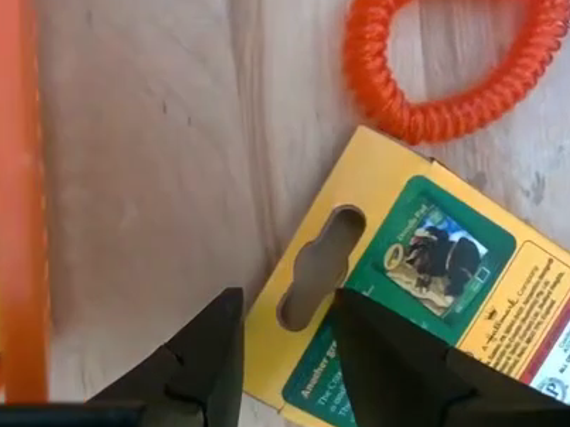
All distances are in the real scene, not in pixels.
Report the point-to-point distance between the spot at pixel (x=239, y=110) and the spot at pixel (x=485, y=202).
It's about 6.2 centimeters.
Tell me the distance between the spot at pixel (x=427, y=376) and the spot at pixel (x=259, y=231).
roughly 5.6 centimeters
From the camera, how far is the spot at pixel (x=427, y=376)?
Its depth is about 6.6 centimeters.
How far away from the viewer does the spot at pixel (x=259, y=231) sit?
It's about 11.2 centimeters away.
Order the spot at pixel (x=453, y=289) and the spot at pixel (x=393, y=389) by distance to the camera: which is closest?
The spot at pixel (x=393, y=389) is closer to the camera.
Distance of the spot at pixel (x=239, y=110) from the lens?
Estimated at 10.8 centimeters.
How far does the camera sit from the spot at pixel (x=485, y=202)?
Approximately 11.3 centimeters.
